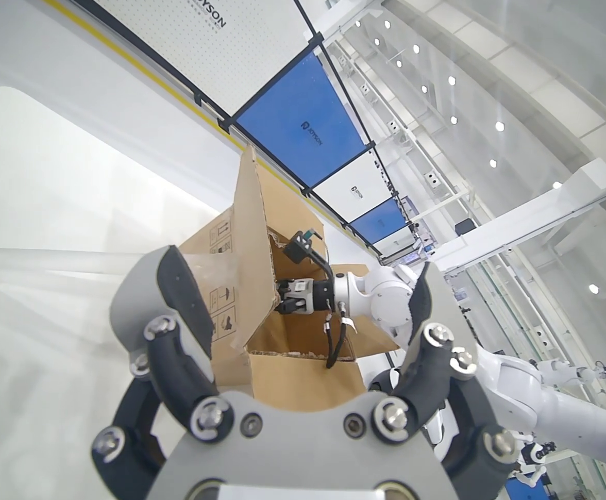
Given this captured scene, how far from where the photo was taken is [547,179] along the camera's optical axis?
15.379 ft

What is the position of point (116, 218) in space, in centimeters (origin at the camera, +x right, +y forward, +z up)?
(-30.9, 39.4, 5.3)

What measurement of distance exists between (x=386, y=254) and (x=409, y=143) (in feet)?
9.525

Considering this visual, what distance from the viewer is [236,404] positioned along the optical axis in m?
0.064

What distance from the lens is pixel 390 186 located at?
349.0cm

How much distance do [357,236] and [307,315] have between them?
401.0 cm

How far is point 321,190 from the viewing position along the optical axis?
10.618ft

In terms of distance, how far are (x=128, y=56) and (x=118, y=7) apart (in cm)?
28.5

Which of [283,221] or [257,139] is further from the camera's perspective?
[257,139]

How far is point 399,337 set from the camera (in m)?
0.391

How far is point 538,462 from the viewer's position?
10.960 feet

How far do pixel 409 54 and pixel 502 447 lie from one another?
313.75 inches

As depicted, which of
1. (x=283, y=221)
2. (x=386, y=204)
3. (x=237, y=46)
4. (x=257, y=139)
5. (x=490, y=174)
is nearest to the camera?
(x=283, y=221)

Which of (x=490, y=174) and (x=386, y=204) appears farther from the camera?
(x=490, y=174)

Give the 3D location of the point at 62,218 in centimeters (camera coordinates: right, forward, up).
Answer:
(-33.9, 32.7, 4.5)

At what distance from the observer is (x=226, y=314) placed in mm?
309

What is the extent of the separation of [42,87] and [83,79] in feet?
0.926

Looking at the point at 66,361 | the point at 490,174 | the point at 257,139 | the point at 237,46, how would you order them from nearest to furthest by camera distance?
the point at 66,361 → the point at 237,46 → the point at 257,139 → the point at 490,174

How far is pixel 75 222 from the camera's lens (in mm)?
338

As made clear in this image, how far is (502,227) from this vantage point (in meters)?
4.732

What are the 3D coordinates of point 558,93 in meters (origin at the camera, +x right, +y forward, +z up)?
(4.700, 4.080, 2.888)

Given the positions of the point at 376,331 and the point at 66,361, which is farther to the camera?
the point at 376,331
